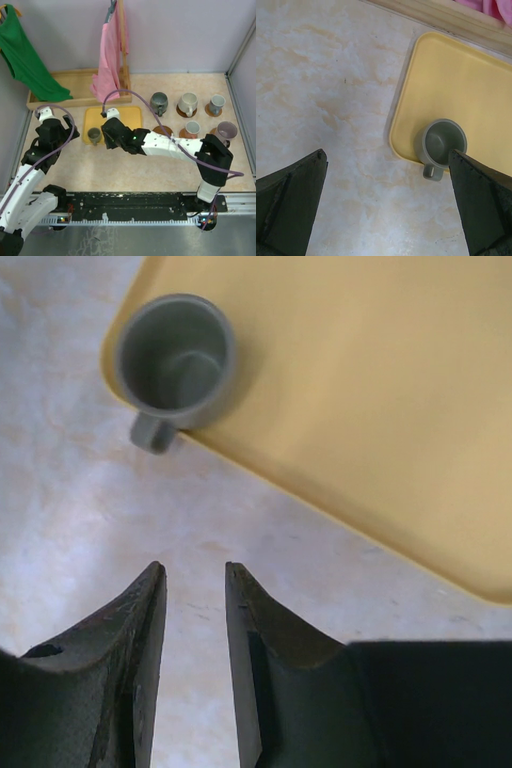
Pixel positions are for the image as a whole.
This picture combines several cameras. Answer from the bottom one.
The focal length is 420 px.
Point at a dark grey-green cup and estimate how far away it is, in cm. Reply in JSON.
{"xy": [175, 358], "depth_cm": 26.6}
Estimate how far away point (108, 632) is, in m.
0.086
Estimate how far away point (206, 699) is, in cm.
27.6
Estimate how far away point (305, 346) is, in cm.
25.8
